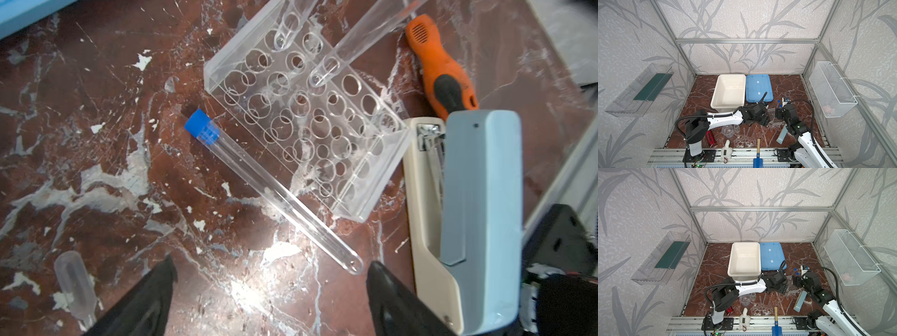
Operator: State the distance between the gripper fingertips and the orange-handled screwdriver at column 442, row 68. A rough figure will do.
Robot: 214 mm, roughly.
Operator: Please report the distance between the lens and the pale blue stapler at column 476, row 205. A rough figure will do.
Robot: 152 mm from the camera.
Operator: My fingers vs the pale blue stapler at column 476, row 205: how far apart, left to right? A rough figure will do.
Robot: About 138 mm right, I think.
